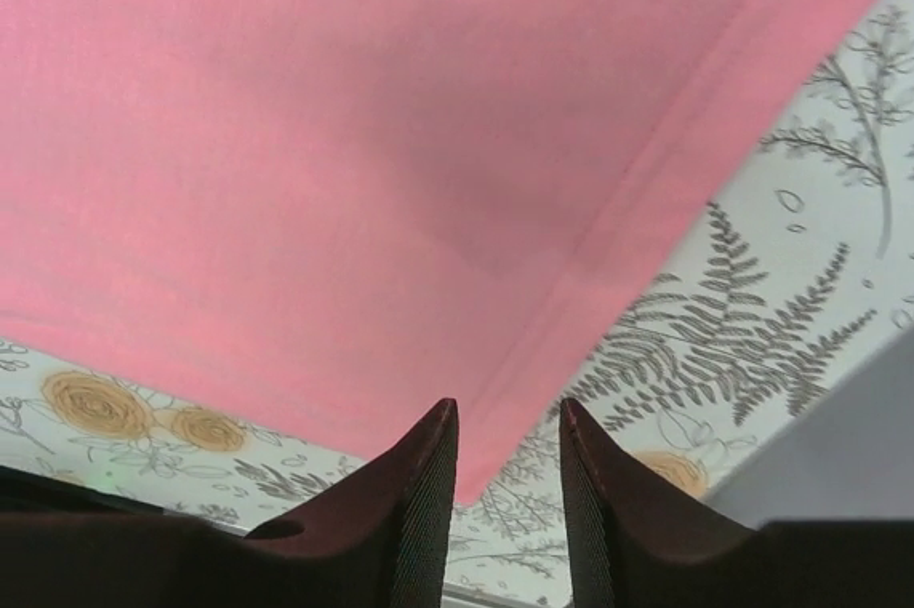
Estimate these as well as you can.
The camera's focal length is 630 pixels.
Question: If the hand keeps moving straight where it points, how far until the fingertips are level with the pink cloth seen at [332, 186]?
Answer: Along the tool axis, the pink cloth seen at [332, 186] sits beyond the tool tip by 55 millimeters.

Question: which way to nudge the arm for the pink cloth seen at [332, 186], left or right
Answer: Compared with the jaws, the pink cloth seen at [332, 186] is off to the left.

